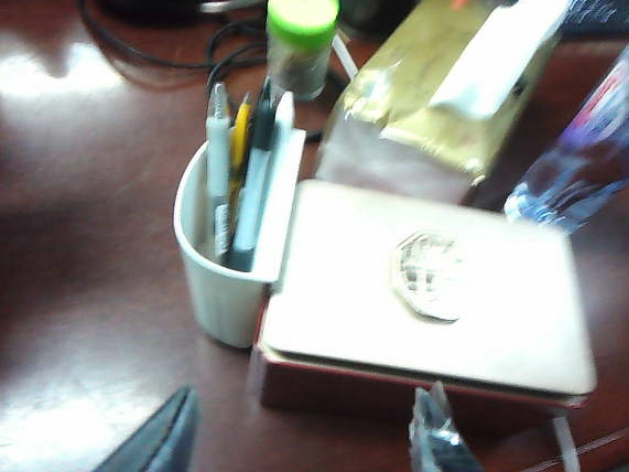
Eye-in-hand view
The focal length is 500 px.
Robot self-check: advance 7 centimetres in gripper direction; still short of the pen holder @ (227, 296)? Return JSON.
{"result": true}
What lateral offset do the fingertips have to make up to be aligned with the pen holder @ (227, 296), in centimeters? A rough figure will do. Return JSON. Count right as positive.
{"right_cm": -5}
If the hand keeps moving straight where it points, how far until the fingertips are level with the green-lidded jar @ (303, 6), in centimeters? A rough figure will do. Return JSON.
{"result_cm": 32}
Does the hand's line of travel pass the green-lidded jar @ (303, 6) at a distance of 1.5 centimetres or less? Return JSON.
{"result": false}
